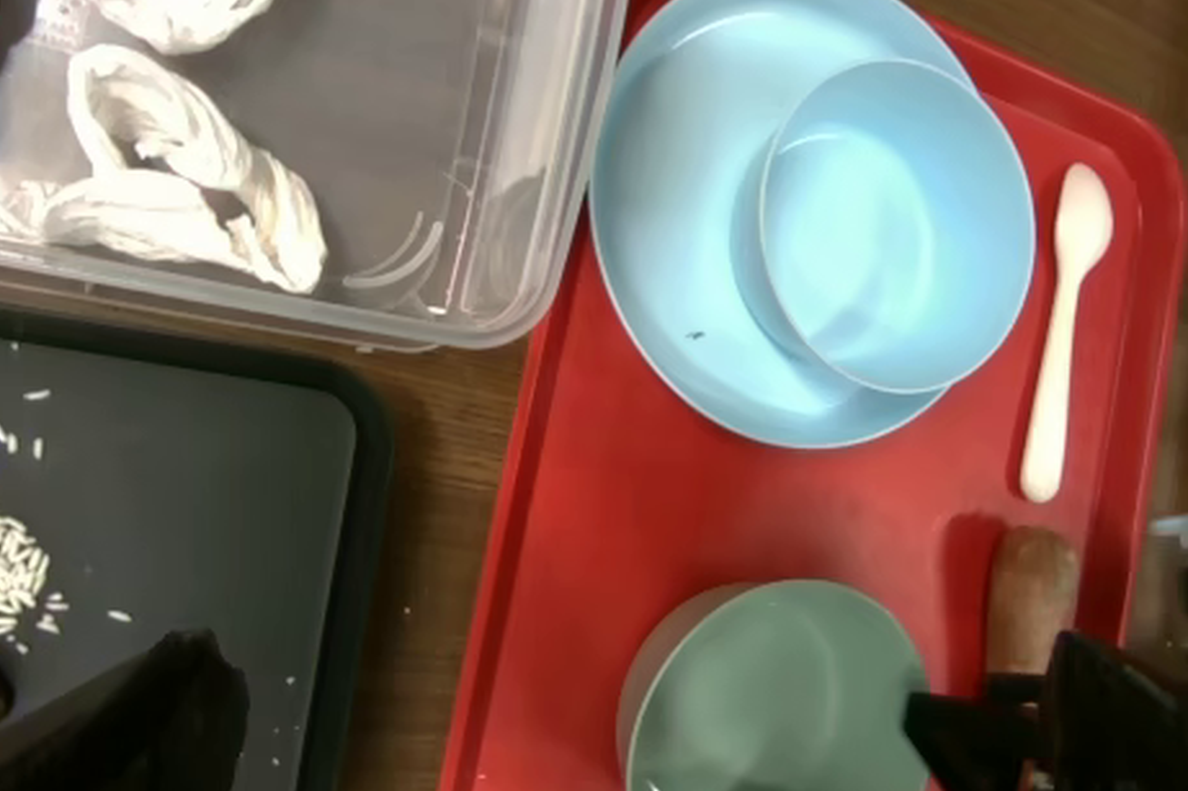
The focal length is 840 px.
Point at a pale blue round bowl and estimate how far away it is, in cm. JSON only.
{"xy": [885, 238], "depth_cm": 34.9}
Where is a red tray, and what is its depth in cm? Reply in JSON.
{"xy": [655, 508], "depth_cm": 31.8}
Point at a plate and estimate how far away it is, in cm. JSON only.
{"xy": [764, 29], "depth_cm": 32.7}
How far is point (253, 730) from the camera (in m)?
0.270
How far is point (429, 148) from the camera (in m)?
0.289
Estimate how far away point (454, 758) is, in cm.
28.9
